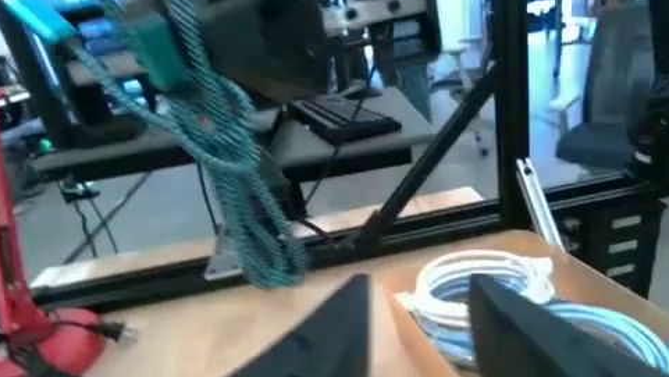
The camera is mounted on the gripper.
[request] nearer the camera? the surface at (595, 146) or the surface at (399, 50)
[reply] The surface at (399, 50)
[request] Under 80 cm from the camera, the surface at (117, 338)? Answer yes or no.
[reply] Yes
[request] distance camera the surface at (506, 290)
[reply] 9.1 cm
[request] Let me know the depth of the surface at (520, 212).
[reply] 62.5 cm
[request] does the surface at (440, 241) sit further than 90 cm away from the lens
Answer yes or no.
[reply] No
[request] How far back from the lens is the surface at (551, 372)?
[reply] 6.1 cm
[request] What's the 3D distance the surface at (117, 338) to the surface at (506, 290)?
[reply] 56.9 cm
[request] I'm wondering how far the surface at (595, 146) is from the surface at (440, 241).
[reply] 189.3 cm
